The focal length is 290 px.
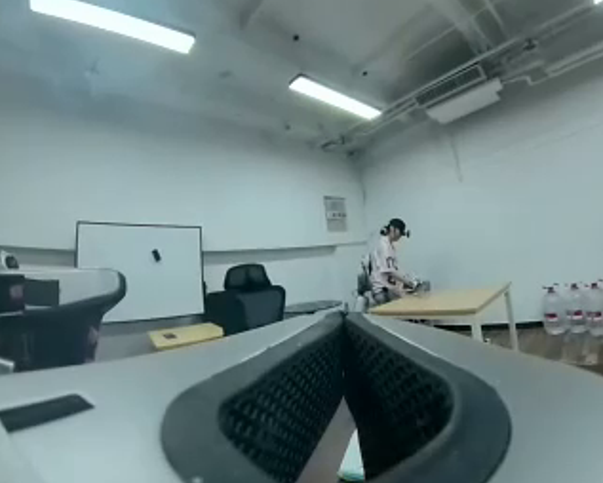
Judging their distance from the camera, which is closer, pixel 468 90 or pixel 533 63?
pixel 533 63

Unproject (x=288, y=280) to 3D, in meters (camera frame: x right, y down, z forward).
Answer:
(-0.182, 0.527, 3.961)

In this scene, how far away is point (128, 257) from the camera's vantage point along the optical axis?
8.823 ft

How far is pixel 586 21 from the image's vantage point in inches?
64.67

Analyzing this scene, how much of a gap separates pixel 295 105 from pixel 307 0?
5.412 feet

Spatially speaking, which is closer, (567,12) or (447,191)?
(567,12)

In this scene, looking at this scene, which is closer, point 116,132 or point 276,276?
point 116,132

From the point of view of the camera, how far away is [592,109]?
78.60 inches

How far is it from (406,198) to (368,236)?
1.000m

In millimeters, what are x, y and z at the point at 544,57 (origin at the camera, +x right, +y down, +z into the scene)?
(2657, -1909, 2026)

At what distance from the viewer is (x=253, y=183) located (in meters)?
3.765

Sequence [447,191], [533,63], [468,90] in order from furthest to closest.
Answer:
[447,191]
[468,90]
[533,63]

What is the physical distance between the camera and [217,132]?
137.89 inches

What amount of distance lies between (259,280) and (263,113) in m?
2.365

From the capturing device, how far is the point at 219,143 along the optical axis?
11.515ft

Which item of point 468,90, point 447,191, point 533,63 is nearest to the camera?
point 533,63

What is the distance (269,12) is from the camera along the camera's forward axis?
220.1 cm

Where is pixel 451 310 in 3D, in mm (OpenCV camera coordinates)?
(1060, 540, 1926)

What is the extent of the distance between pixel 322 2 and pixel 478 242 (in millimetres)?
3425

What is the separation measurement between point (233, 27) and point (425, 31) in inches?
83.62

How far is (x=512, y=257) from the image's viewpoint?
302.5cm

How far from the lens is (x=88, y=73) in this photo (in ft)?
6.835

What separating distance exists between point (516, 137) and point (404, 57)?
5.863 ft
